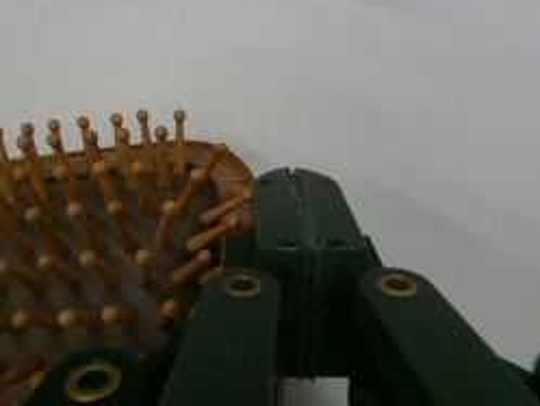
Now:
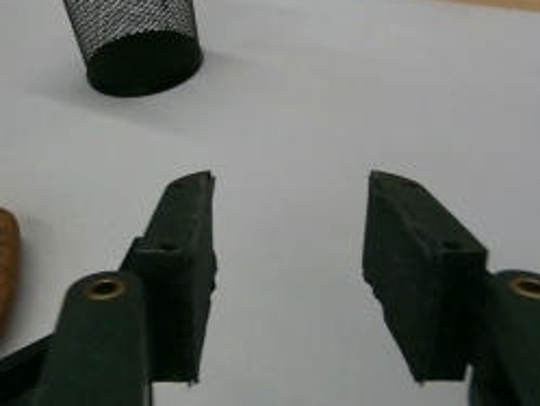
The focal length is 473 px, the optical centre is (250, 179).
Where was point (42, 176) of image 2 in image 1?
[175, 72]
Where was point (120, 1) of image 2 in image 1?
out of view
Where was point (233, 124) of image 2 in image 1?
[486, 3]
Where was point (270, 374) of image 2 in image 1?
out of view
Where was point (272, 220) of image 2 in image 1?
out of view
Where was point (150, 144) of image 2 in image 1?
[347, 27]
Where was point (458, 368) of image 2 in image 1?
on the gripper
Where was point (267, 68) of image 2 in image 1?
out of view
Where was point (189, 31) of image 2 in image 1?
out of view
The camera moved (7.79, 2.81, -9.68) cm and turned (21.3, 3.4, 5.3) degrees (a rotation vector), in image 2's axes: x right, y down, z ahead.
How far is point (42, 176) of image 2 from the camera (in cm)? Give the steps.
Match in image 1: (175, 72)
Lens distortion: small
Without the rotation = (175, 72) rotated by (-21.3, -3.4, -5.3) degrees = (145, 258)
Shift in x = 145 - 42 = 103 px
Pixels from centre = 145 - 250 = -105 px
Depth = (focal length · move right - pixels from centre · move ahead) / shift = (473 · 7.79 - (-105) · (-9.68)) / 103 = (3684.67 - 1016.4) / 103 = 2668.27 / 103 = 25.9 cm
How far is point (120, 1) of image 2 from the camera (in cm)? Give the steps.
Match in image 1: out of view, so can't triangulate
Depth ≈ 26.4 cm
